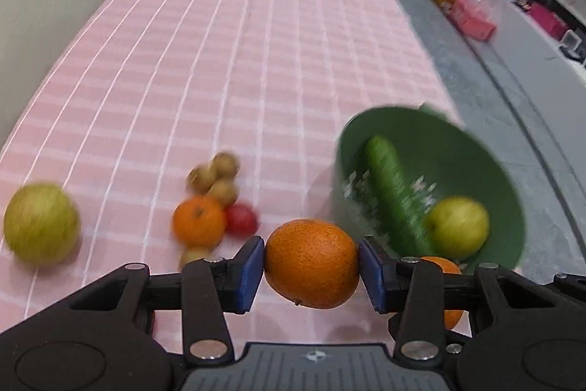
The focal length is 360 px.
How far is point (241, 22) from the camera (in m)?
0.53
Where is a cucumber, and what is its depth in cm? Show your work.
Pixel: (400, 208)
Edges: (378, 203), (414, 192)
Size in the image = √((414 − 378)² + (203 − 192)²) = 38 px
Actual size ≈ 3.5 cm
Depth = focal length × actual size / size in the image = 360 × 3.5 / 38 = 33.2 cm
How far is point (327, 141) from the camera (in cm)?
40.9
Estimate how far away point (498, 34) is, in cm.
183.5
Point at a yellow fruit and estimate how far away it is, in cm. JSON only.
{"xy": [42, 221], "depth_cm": 19.7}
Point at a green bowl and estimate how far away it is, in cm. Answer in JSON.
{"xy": [437, 152], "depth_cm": 37.4}
